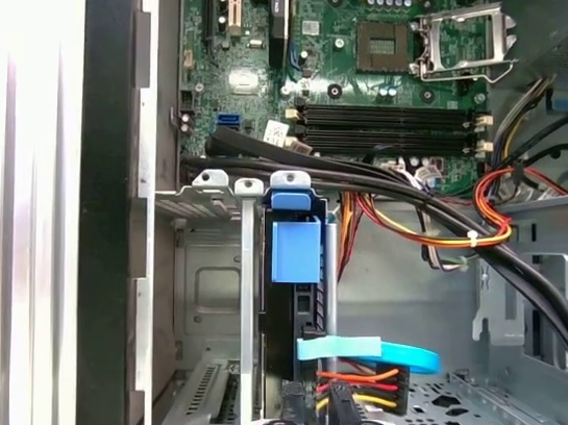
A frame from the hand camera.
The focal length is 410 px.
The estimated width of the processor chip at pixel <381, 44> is 4 centimeters.
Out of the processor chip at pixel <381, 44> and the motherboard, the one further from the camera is the processor chip.
